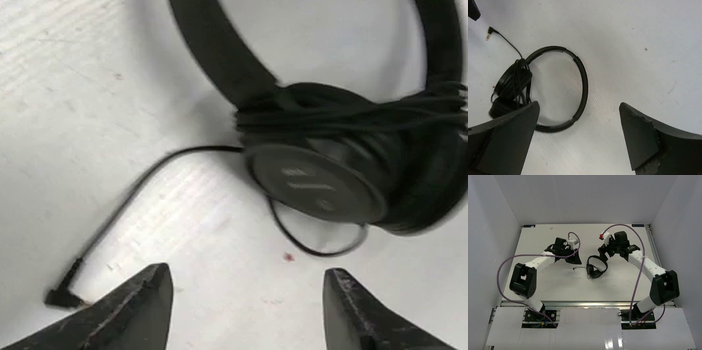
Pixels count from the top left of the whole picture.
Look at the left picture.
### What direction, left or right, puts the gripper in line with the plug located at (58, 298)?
left

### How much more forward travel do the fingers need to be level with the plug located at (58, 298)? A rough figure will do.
about 27 millimeters

